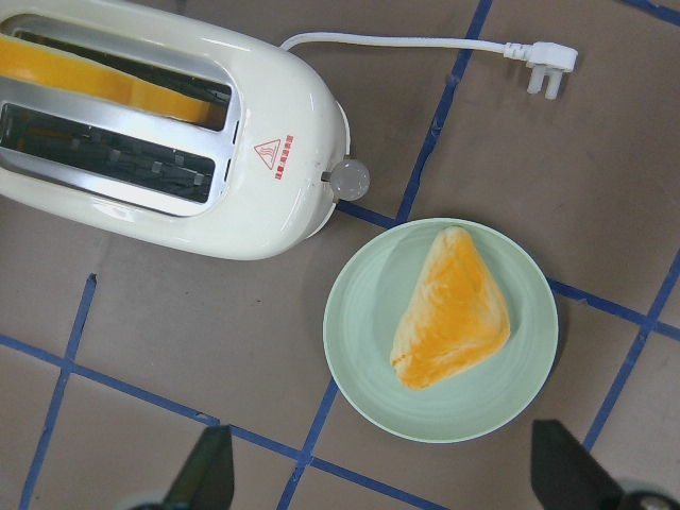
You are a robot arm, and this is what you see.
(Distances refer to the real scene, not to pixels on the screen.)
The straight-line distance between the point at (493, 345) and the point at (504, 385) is 6 cm.
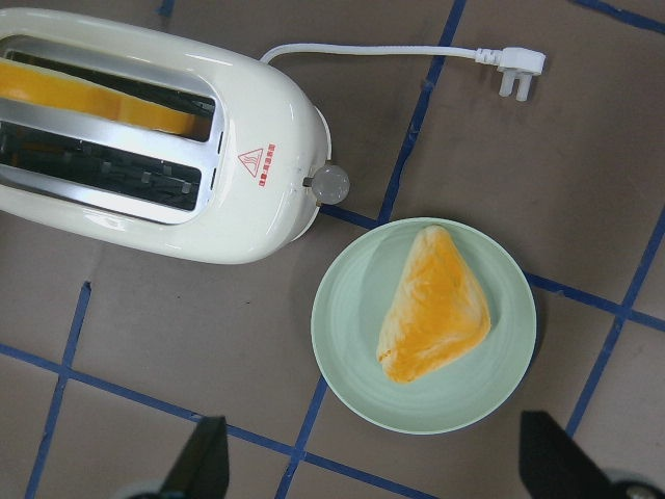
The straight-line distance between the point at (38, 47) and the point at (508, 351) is 42 cm.
